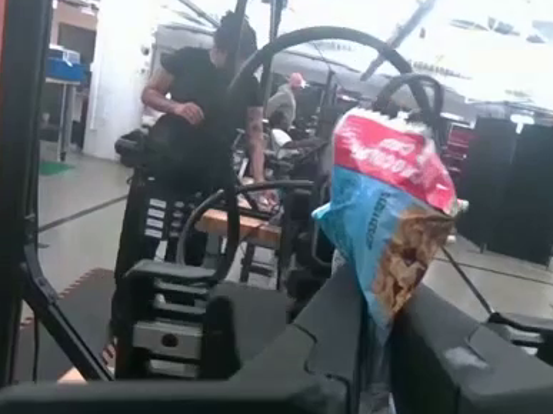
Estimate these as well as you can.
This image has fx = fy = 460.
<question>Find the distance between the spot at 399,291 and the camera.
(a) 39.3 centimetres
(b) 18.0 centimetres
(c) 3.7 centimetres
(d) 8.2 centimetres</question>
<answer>d</answer>
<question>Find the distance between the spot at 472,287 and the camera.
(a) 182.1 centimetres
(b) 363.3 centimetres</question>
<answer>b</answer>
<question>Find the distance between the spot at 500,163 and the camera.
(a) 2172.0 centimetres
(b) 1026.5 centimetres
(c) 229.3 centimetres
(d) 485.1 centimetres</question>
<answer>d</answer>
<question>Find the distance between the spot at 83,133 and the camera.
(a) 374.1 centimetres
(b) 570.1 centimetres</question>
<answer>b</answer>
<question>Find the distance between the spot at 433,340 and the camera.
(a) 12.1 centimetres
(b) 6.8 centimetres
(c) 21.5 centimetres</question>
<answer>b</answer>
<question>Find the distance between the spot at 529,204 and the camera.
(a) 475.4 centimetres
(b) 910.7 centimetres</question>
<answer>a</answer>
